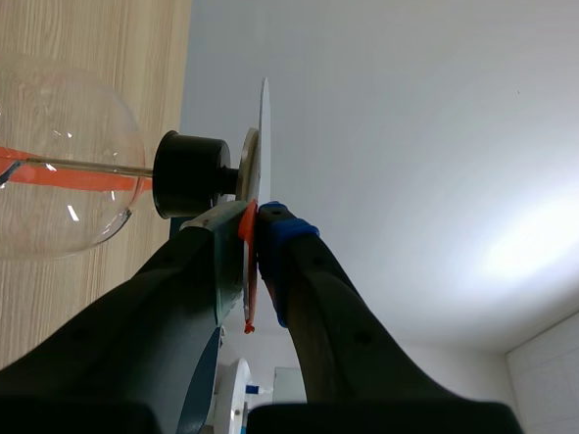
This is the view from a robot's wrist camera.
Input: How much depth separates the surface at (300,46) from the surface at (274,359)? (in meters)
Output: The surface at (274,359) sits deeper in the scene than the surface at (300,46), by 1.68 metres.
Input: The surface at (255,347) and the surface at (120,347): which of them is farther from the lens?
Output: Of the two, the surface at (255,347) and the surface at (120,347), the farther is the surface at (255,347).
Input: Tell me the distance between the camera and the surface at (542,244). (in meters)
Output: The surface at (542,244) lies at roughly 1.60 metres from the camera.
